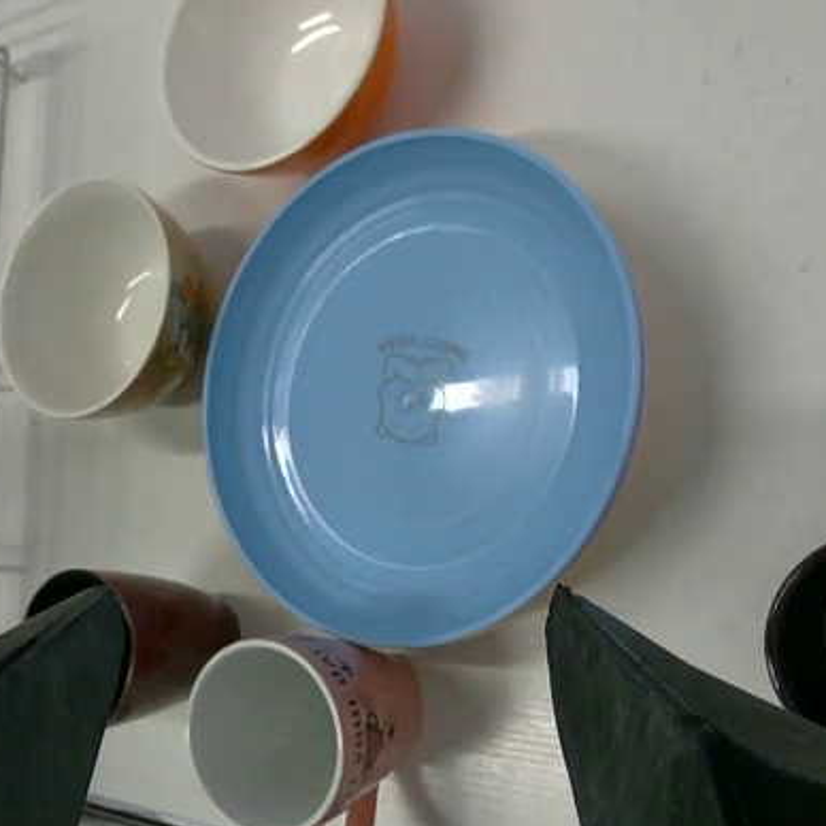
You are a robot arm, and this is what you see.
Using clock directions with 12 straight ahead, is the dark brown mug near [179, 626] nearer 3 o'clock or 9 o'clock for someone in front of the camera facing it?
3 o'clock
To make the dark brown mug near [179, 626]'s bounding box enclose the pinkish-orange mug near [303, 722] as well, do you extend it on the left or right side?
right
